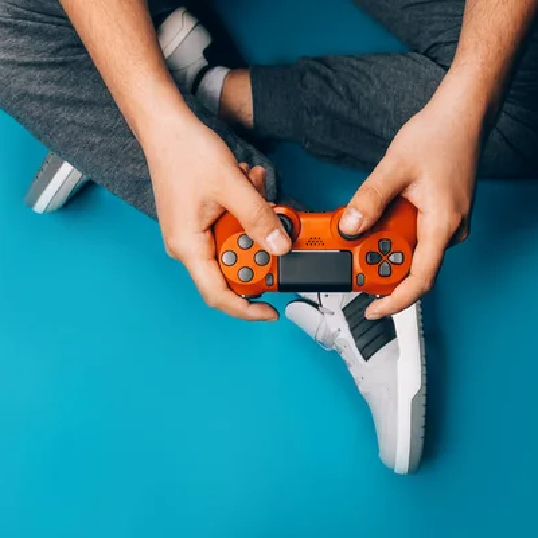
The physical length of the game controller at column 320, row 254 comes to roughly 0.16m.
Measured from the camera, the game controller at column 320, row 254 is 0.89m away.
